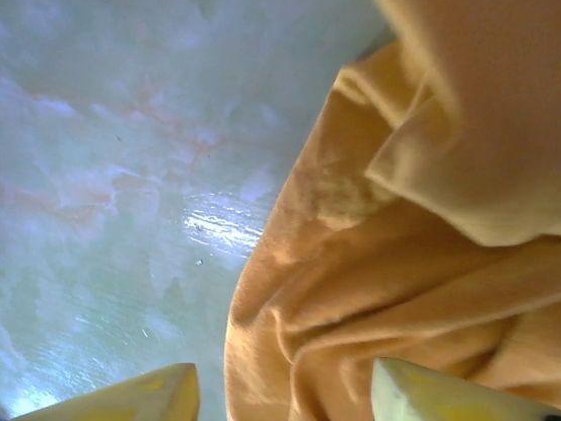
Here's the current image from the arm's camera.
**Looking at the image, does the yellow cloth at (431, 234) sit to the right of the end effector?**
Yes

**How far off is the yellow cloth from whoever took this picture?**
11.6 centimetres

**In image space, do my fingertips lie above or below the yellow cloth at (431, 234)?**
Below

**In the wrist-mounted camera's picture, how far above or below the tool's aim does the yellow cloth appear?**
2.1 centimetres up

